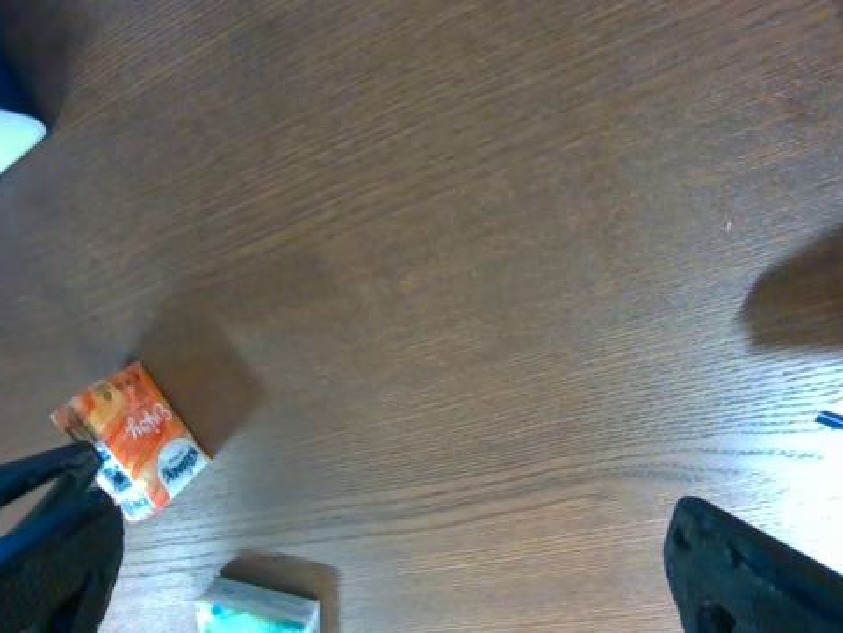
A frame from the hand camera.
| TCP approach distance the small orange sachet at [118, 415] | 18.0 centimetres |
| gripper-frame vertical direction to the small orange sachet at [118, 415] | down |
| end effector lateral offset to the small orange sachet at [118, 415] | left 14.7 centimetres |
